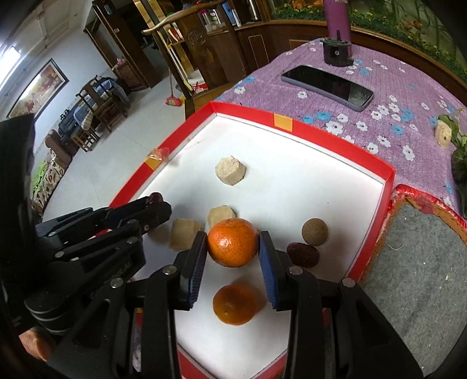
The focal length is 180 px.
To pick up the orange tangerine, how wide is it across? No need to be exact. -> Just about 3 cm.
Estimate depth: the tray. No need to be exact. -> Somewhere near 15 cm.
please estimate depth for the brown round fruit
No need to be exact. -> The brown round fruit sits about 13 cm away.
